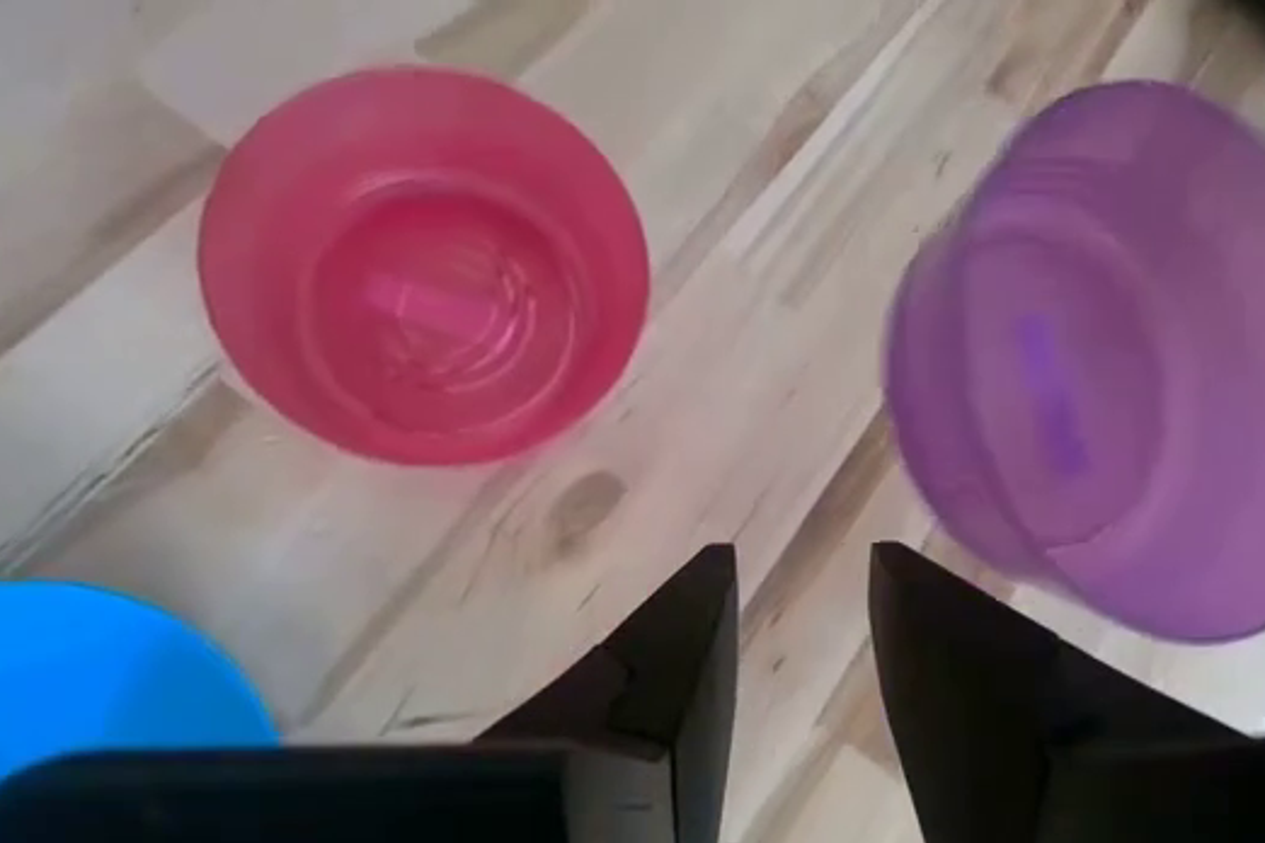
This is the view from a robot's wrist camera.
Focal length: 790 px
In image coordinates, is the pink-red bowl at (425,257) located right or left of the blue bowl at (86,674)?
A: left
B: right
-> B: right
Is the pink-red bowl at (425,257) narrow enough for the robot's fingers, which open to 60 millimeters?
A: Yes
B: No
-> B: No
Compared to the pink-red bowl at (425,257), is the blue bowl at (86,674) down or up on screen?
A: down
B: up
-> A: down
